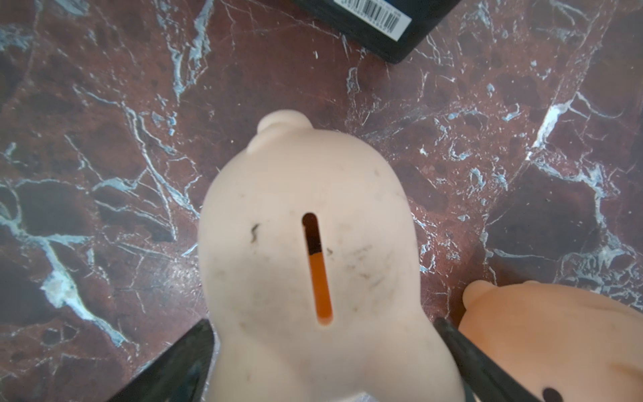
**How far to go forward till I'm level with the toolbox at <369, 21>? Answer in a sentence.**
The approach depth from the fingertips to the toolbox at <369, 21> is about 9.3 cm.

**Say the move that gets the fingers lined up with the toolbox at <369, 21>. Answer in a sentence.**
Pointing the fingers straight at the toolbox at <369, 21> calls for a shift of 2.7 cm to the right and 11.5 cm up.

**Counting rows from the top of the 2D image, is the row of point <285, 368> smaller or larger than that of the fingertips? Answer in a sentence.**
The row number is larger for point <285, 368>.

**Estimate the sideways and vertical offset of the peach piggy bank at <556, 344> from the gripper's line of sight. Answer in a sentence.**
Aligning the claw with the peach piggy bank at <556, 344> in the gripper frame takes 11.7 cm to the right and 2.2 cm down.

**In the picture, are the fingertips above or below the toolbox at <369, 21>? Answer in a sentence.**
In the picture, the fingertips are below the toolbox at <369, 21>.

